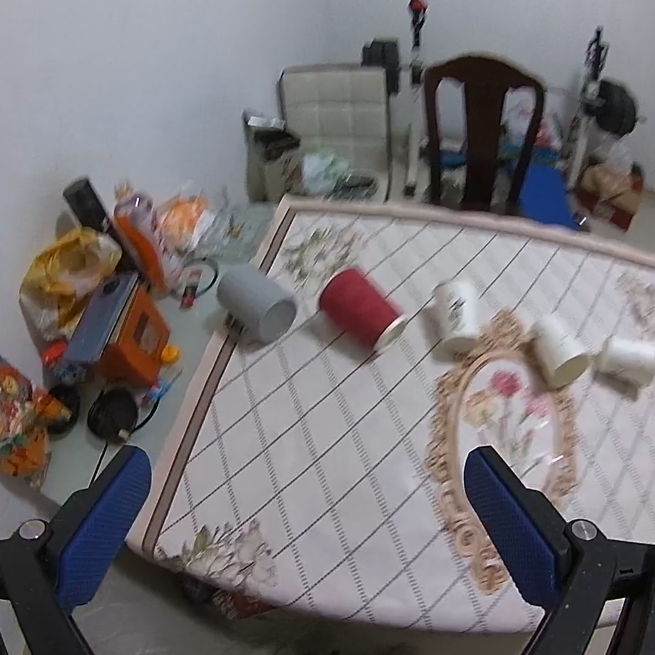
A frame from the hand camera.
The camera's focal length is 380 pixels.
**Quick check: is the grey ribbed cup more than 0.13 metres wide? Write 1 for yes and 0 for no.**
0

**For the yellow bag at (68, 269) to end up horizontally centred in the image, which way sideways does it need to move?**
right

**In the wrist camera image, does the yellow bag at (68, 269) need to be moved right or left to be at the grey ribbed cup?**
right

